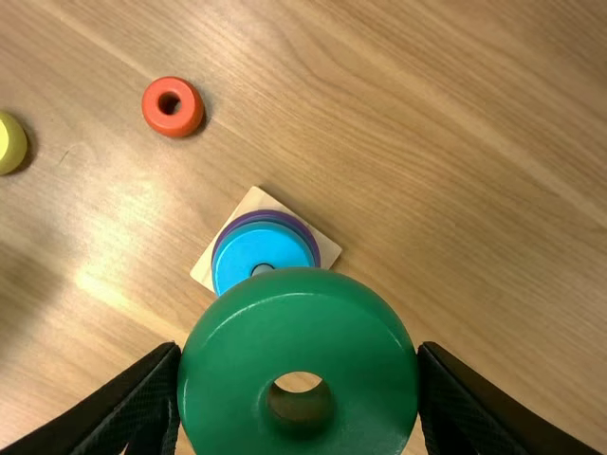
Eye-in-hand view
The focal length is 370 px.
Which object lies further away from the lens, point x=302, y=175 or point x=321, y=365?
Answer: point x=302, y=175
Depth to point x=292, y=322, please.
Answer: 8.0 cm
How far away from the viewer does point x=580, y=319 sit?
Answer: 32.1 cm
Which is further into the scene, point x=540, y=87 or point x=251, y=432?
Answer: point x=540, y=87
